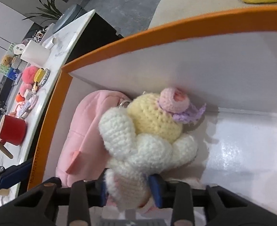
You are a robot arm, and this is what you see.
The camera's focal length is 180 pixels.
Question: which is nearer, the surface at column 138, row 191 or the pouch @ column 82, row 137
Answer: Of the surface at column 138, row 191 and the pouch @ column 82, row 137, the one in front from the camera's view is the surface at column 138, row 191.

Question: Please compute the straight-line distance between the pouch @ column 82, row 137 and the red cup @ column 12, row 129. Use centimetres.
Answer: As the crow flies, the pouch @ column 82, row 137 to the red cup @ column 12, row 129 is 52 cm.

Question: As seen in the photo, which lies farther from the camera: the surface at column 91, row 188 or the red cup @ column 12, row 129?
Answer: Seen from the camera, of the surface at column 91, row 188 and the red cup @ column 12, row 129 the further one is the red cup @ column 12, row 129.

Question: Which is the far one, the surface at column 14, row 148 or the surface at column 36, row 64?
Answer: Given the surface at column 14, row 148 and the surface at column 36, row 64, the farther one from the lens is the surface at column 36, row 64.

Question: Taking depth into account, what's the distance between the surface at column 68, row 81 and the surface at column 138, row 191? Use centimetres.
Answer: The direct distance between the surface at column 68, row 81 and the surface at column 138, row 191 works out to 14 cm.

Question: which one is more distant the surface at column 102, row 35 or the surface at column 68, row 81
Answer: Ranking the surface at column 102, row 35 and the surface at column 68, row 81 by depth, the farther comes out as the surface at column 102, row 35.

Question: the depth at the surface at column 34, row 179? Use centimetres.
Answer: From the viewpoint of this photo, the surface at column 34, row 179 is 17 cm away.

